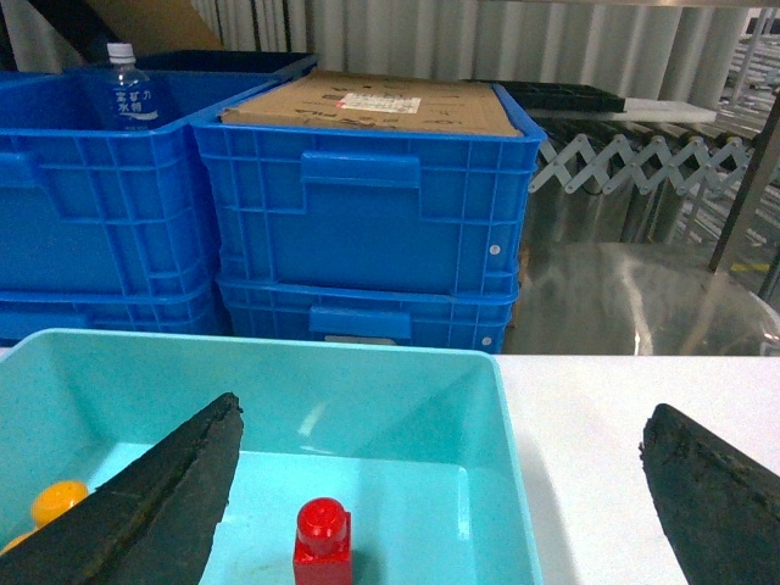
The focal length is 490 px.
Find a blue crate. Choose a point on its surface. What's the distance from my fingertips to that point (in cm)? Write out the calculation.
Where the fingertips would meet: pixel (441, 414), depth ≈ 10.1 cm
Blue crate: pixel (369, 210), depth ≈ 45.1 cm
Forward = object depth - fingertip depth = 45.1 - 10.1 = 35.0 cm
Right of the fingertips ≈ -3.5 cm
Down from the fingertips ≈ -11.0 cm
Distance = sqrt(forward^2 + right^2 + down^2) = sqrt(35.0^2 + (-3.5)^2 + (-11.0)^2) = 36.9 cm
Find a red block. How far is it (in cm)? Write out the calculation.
Location: (323, 539)
Opposite edges: (295, 541), (350, 541)
Size in pixels = 350 - 295 = 55 px
Actual size ≈ 3.0 cm
Distance = focal length * actual size / size in pixels = 490 * 3.0 / 55 = 26.7 cm
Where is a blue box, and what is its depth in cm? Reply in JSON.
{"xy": [106, 212], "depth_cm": 42.5}
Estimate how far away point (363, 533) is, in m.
0.315
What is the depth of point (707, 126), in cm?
136.0
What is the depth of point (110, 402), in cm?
35.5
